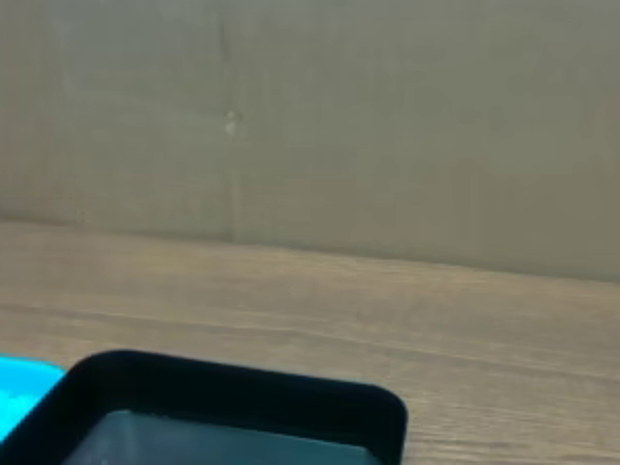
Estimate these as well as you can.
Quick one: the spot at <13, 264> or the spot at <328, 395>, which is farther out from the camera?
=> the spot at <13, 264>
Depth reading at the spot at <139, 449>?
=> 0.372 m
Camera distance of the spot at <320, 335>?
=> 0.498 m
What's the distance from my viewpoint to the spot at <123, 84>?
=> 0.616 m
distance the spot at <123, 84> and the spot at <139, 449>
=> 0.356 m
